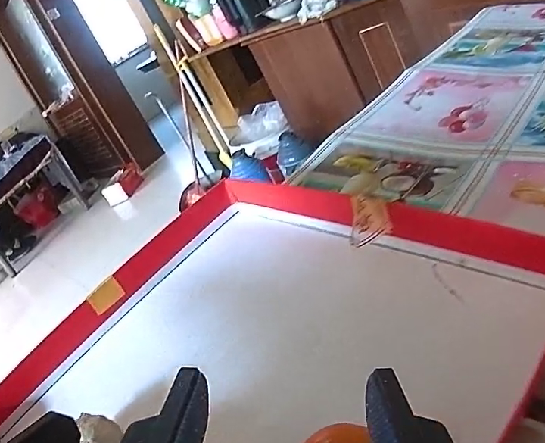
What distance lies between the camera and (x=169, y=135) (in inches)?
156.58

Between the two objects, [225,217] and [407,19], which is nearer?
[225,217]

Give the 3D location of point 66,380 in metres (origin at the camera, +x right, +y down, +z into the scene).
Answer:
(-0.139, 0.104, 0.277)

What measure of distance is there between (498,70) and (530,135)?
0.147 m

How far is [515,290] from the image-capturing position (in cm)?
19.1

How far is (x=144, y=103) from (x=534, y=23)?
3931 mm

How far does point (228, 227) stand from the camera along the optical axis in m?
0.343

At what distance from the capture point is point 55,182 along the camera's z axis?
3.900 m

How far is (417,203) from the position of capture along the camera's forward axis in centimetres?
29.0

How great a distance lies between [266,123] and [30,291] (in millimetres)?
1928

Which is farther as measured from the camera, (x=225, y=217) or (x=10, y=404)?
(x=225, y=217)

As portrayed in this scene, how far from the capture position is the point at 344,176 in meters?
0.346

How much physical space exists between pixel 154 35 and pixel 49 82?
2.741 meters

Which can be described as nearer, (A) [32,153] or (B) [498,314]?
(B) [498,314]

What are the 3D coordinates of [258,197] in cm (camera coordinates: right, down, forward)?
(-1.0, -1.7, 33.4)

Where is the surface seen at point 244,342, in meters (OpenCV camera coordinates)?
(-0.015, 0.064, 0.241)

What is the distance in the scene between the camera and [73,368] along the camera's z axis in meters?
0.285

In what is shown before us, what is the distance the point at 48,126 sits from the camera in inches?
172.27

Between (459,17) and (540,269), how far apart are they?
1.288m

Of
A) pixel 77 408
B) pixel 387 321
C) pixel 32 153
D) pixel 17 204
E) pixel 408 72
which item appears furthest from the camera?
pixel 17 204

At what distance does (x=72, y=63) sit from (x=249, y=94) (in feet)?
6.331

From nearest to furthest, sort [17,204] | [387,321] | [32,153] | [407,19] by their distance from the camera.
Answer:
[387,321] < [407,19] < [32,153] < [17,204]

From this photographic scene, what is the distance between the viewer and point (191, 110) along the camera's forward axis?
2234mm
